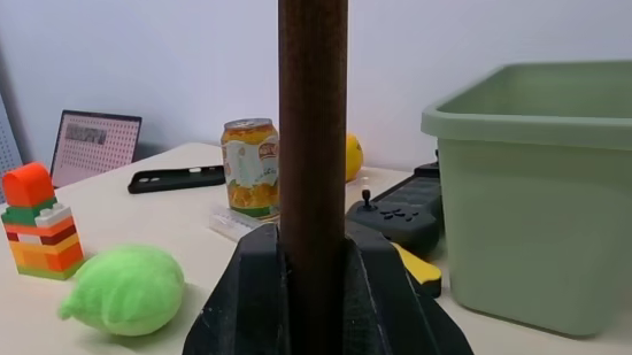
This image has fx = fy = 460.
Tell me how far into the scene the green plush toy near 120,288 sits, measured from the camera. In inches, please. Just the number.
12.5
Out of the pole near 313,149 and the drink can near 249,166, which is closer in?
pole
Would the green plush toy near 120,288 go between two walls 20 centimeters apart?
Yes.
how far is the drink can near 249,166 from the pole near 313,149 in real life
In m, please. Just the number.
0.418
